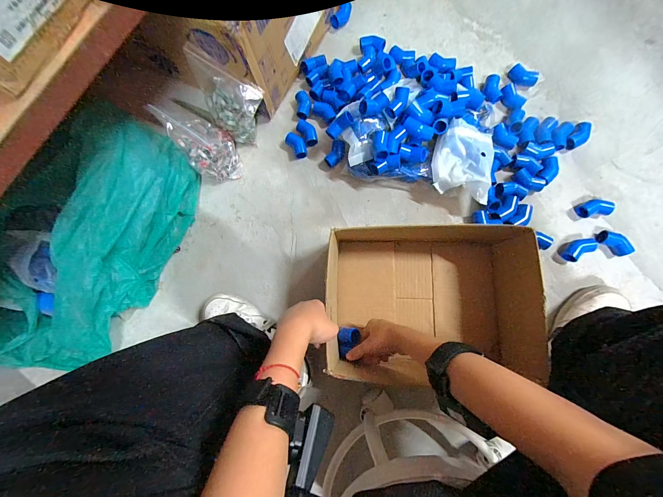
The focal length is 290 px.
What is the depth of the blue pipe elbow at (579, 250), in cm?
52.8
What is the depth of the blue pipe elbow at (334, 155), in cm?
58.6
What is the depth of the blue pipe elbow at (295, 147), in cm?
59.3
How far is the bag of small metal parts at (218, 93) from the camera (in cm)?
54.1
